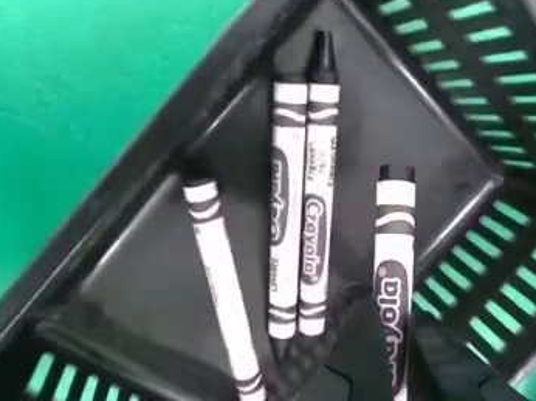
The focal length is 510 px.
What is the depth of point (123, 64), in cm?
13.0
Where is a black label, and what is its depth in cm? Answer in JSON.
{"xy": [313, 256], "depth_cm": 15.4}
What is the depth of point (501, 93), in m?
0.13
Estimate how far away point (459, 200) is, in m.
0.17
